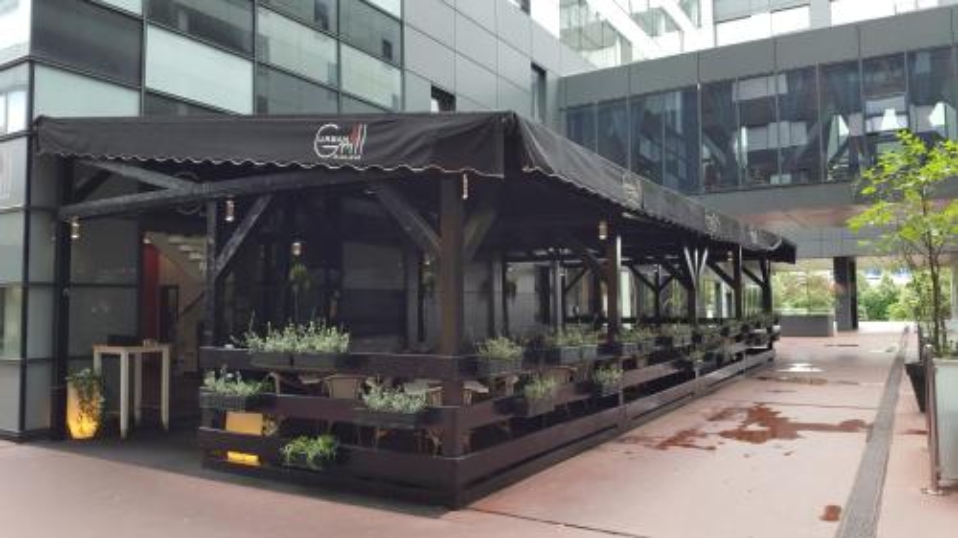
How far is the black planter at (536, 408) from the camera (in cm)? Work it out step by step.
Opposite edges: (514, 406), (555, 407)
Real size ~ 32.2 cm
Size in the image = sqrt((555 - 514)**2 + (407 - 406)**2) = 41 px
Focal length ~ 750 px
Depth = focal length * real size / size in the image = 750 * 32.2 / 41 = 589.0 cm
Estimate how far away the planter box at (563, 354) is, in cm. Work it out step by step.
Opposite edges: (545, 355), (580, 355)
Real size ~ 30.2 cm
Size in the image = 580 - 545 = 35 px
Depth = focal length * real size / size in the image = 750 * 30.2 / 35 = 647.1 cm
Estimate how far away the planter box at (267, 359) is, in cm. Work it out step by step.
Opposite edges: (249, 359), (292, 359)
Real size ~ 33.7 cm
Size in the image = 292 - 249 = 43 px
Depth = focal length * real size / size in the image = 750 * 33.7 / 43 = 587.8 cm
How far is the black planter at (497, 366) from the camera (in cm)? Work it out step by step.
Opposite edges: (477, 366), (522, 366)
Real size ~ 32.1 cm
Size in the image = 522 - 477 = 45 px
Depth = focal length * real size / size in the image = 750 * 32.1 / 45 = 535.0 cm
